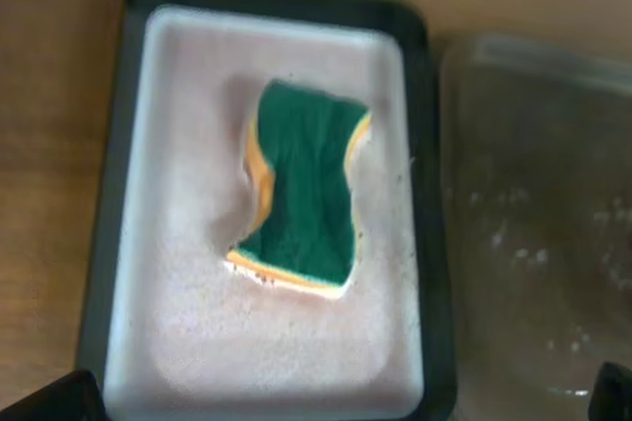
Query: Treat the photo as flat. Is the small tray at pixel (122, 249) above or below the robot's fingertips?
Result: above
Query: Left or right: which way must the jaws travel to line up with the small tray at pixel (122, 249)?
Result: left
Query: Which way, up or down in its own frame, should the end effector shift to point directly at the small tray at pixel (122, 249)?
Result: down
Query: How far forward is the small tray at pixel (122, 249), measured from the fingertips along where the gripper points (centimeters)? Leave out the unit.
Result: 16.7
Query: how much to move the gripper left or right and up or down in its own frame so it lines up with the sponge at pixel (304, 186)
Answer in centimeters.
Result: left: 2.6 / down: 3.6
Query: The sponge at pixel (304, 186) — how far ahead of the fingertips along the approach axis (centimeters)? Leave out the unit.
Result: 19.1
